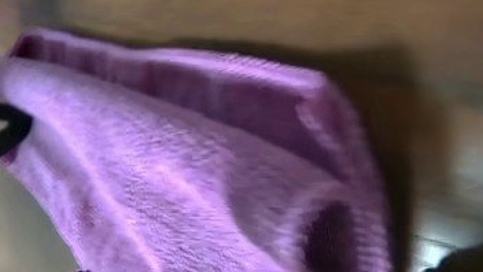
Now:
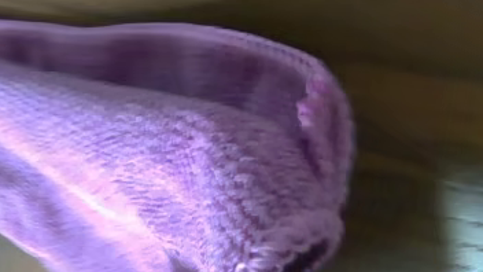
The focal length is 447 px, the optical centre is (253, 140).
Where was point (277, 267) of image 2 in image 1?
moved
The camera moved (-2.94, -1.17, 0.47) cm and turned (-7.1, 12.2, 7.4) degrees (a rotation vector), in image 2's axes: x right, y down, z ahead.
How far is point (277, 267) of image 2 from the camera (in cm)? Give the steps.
In image 1: it moved, so can't triangulate
Depth ≈ 8.2 cm
